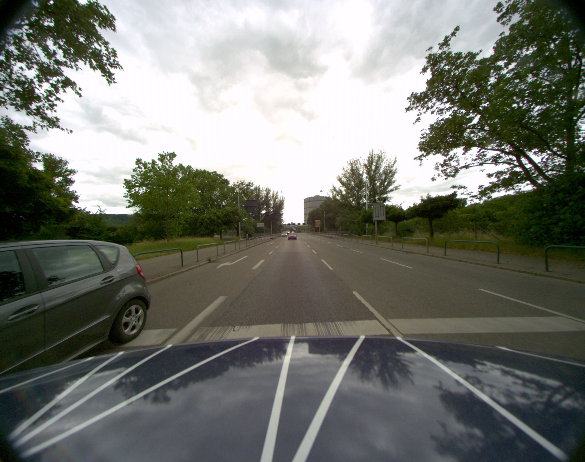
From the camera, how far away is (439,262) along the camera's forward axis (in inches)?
430

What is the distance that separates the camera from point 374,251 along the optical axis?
1732 centimetres

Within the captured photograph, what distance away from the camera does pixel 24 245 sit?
7.70 m

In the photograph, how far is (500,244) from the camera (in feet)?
40.8

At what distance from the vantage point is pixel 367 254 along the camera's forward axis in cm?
1549

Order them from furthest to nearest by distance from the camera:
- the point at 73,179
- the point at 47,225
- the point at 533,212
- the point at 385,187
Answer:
the point at 73,179, the point at 385,187, the point at 533,212, the point at 47,225

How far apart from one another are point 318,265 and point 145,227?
2792 cm

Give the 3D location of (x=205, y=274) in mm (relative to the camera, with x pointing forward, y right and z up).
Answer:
(8850, -3790, -1783)

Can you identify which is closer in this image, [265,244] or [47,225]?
[47,225]

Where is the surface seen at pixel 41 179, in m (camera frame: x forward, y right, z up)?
(6.67, -8.19, 1.75)

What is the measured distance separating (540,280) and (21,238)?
18159 mm

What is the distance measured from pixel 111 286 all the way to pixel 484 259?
49.4 feet

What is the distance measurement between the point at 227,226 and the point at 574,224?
102 ft

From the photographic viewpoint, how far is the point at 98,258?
292cm

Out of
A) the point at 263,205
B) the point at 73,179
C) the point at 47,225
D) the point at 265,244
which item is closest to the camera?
the point at 47,225

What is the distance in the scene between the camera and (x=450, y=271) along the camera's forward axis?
8.69 metres

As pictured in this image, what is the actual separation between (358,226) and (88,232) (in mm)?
60217

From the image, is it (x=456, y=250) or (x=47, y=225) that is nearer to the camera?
(x=47, y=225)

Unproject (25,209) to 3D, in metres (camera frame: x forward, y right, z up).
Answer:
(6.88, -8.96, 0.81)

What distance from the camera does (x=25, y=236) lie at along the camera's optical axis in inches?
310

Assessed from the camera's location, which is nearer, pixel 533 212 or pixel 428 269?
pixel 428 269

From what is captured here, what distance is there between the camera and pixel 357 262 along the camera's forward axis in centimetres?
1116

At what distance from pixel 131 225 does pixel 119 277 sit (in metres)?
32.5
